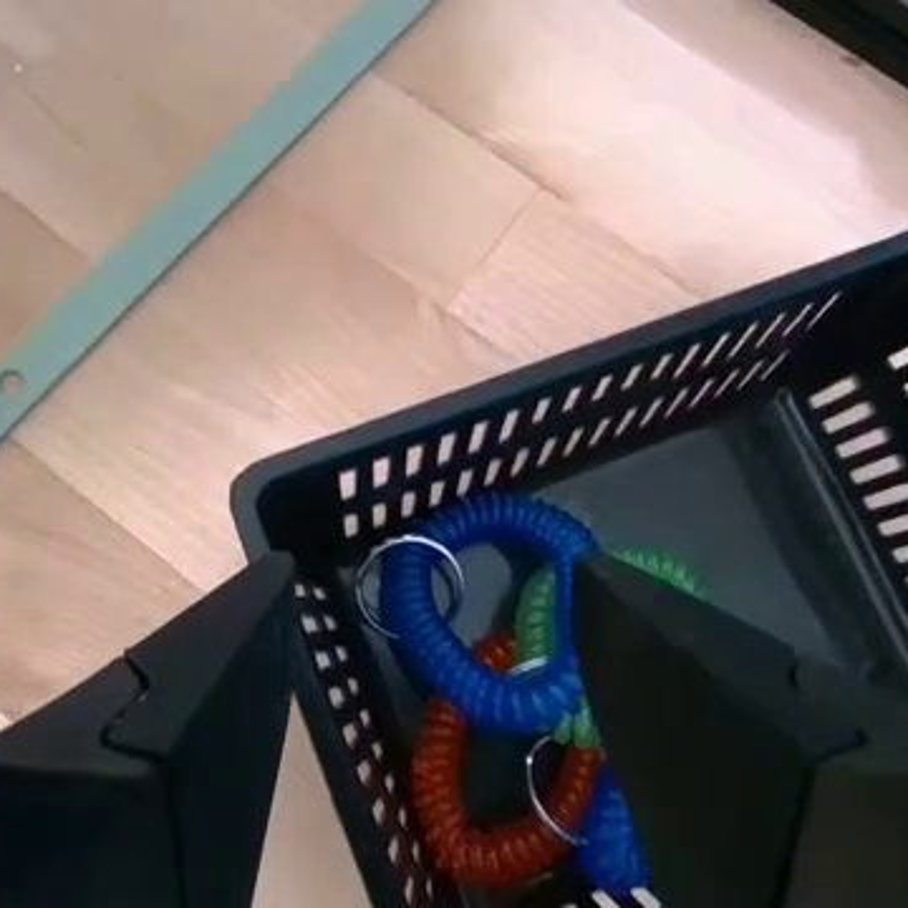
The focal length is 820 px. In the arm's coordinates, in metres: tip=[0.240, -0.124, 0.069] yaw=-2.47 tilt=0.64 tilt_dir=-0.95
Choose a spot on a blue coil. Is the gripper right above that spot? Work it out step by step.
Blue coil: pixel (518, 704)
Spot straight below the gripper: (404, 627)
Error right in the picture ~ 0.021 m
Error up in the picture ~ -0.015 m
Picture right, in the arm's axes = (cos(yaw), sin(yaw)) = (cos(-2.47), sin(-2.47)) = (-0.783, -0.622)
Picture up, in the arm's axes = (-sin(yaw), cos(yaw)) = (0.622, -0.783)
Move = error right * picture right + error up * picture up = 0.021 * (-0.783, -0.622) + (-0.015) * (0.622, -0.783) = (-0.026, -0.001) m
New position = tip + move = (0.240, -0.124) + (-0.026, -0.001) = (0.214, -0.125) m
Length of the move = sqrt((-0.026)**2 + (-0.001)**2) = 0.026 m
Lined up (within 0.02 m)? 0.026 >= 0.02, so no
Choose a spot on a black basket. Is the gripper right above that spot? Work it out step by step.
Black basket: pixel (810, 437)
Spot straight below the gripper: (404, 627)
Error right in the picture ~ 0.105 m
Error up in the picture ~ 0.049 m
Picture right, in the arm's axes = (cos(yaw), sin(yaw)) = (cos(-2.47), sin(-2.47)) = (-0.783, -0.622)
Picture up, in the arm's axes = (-sin(yaw), cos(yaw)) = (0.622, -0.783)
Move = error right * picture right + error up * picture up = 0.105 * (-0.783, -0.622) + 0.049 * (0.622, -0.783) = (-0.052, -0.104) m
New position = tip + move = (0.240, -0.124) + (-0.052, -0.104) = (0.188, -0.228) m
Length of the move = sqrt((-0.052)**2 + (-0.104)**2) = 0.116 m
Lined up (within 0.02 m)? 0.116 >= 0.02, so no
